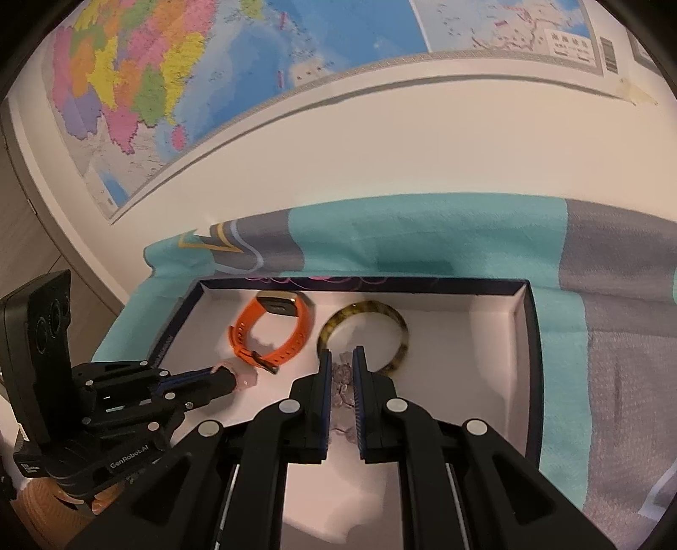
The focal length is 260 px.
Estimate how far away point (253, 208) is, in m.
0.280
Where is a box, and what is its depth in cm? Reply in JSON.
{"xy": [473, 358], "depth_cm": 13.7}
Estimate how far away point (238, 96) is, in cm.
17.2
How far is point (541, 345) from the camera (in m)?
0.097
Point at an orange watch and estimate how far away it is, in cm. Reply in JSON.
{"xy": [278, 302], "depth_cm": 20.0}
